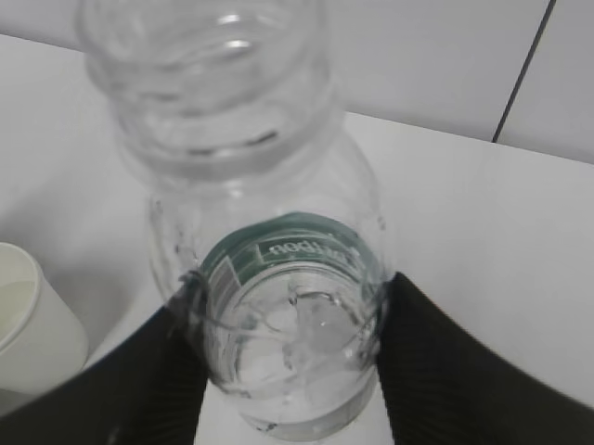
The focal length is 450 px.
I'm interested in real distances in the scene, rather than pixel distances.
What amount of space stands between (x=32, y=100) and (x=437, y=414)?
1.698ft

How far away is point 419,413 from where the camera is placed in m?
0.09

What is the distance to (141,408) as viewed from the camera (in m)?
0.07

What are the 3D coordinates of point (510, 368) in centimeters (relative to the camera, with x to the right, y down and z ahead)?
(3.5, 2.7, 7.6)

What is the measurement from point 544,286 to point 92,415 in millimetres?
321

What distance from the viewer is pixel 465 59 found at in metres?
0.34

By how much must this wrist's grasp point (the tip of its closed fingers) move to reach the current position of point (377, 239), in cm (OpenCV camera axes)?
(6.0, 0.0, 22.2)

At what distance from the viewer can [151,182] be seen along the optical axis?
1.258ft

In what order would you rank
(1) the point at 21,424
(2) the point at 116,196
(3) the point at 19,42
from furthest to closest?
1. (3) the point at 19,42
2. (2) the point at 116,196
3. (1) the point at 21,424

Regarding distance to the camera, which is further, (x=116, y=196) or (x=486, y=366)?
(x=116, y=196)

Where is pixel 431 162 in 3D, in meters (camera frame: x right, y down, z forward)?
(0.112, -0.036, 0.386)

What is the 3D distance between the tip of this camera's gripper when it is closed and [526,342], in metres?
0.24

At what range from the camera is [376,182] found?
0.38 metres

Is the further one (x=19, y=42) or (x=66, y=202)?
(x=19, y=42)

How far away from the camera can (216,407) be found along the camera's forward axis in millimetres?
286

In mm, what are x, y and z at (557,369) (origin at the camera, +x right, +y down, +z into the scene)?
(159, 101, 283)

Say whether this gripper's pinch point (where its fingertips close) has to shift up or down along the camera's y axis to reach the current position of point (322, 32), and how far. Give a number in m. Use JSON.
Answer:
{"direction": "up", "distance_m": 0.166}

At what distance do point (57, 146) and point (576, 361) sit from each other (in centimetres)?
45.4

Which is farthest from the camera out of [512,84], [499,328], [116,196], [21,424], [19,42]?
[19,42]

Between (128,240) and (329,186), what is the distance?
167mm

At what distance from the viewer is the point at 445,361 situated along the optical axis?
78 millimetres

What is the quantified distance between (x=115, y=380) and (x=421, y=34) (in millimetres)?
333

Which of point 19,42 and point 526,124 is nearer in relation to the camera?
point 526,124

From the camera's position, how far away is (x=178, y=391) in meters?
0.09

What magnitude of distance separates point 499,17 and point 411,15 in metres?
0.06

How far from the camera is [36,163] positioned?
424mm

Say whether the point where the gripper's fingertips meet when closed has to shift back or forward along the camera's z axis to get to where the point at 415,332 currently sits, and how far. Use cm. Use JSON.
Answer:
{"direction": "back", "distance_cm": 3.2}
